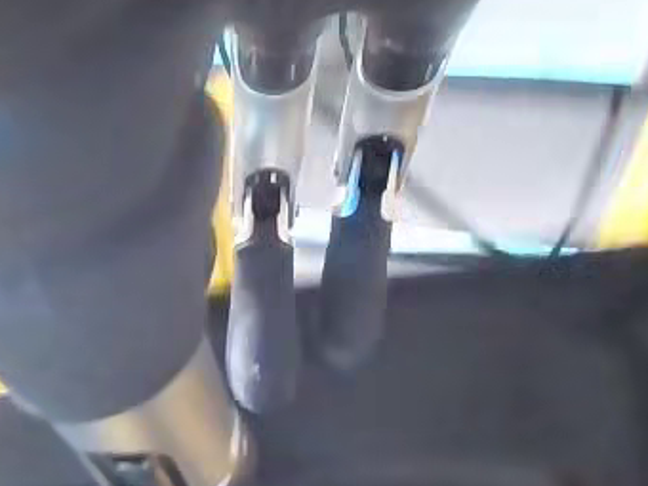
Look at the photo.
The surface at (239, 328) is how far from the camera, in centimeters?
12.5 centimetres.

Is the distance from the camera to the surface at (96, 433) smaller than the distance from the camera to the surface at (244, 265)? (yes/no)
Yes.

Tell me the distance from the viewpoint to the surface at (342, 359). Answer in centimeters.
13.9 centimetres.

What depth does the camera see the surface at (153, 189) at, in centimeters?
6.7 centimetres.

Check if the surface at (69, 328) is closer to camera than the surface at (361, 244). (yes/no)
Yes.

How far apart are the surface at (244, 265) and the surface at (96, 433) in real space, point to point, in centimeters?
5.1 centimetres.

